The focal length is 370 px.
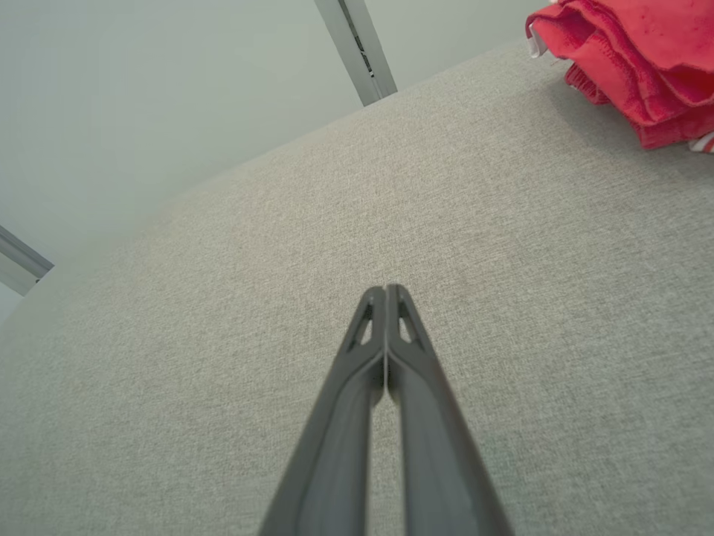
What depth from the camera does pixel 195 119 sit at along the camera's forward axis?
761 millimetres

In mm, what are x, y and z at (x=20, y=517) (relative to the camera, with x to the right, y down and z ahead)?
(-229, 170, 244)

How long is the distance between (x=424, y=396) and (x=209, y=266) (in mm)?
283

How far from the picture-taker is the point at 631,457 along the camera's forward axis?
12.5 centimetres

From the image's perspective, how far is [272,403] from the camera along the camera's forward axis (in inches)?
7.95

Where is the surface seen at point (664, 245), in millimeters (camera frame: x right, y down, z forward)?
(140, -10, 158)

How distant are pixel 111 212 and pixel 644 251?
106.6 centimetres

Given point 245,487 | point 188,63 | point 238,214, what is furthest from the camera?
point 188,63

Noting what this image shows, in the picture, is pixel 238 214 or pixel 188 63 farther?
pixel 188 63

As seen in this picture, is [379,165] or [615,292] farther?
[379,165]

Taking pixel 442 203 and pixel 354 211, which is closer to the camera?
pixel 442 203

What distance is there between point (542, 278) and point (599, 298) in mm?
26

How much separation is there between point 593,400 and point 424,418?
0.112 m

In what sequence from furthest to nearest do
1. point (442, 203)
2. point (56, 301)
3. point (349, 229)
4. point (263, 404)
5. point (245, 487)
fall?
1. point (56, 301)
2. point (349, 229)
3. point (442, 203)
4. point (263, 404)
5. point (245, 487)

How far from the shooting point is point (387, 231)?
24.1 centimetres

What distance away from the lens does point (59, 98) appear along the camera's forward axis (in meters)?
0.736

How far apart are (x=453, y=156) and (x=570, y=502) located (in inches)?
8.51

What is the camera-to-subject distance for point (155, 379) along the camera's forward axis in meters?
0.256

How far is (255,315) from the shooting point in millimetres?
248

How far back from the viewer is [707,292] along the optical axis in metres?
0.140

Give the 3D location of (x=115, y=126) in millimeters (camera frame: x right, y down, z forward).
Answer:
(-504, -296, 774)

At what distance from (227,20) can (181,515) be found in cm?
73.3

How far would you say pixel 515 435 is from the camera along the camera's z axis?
0.474 ft
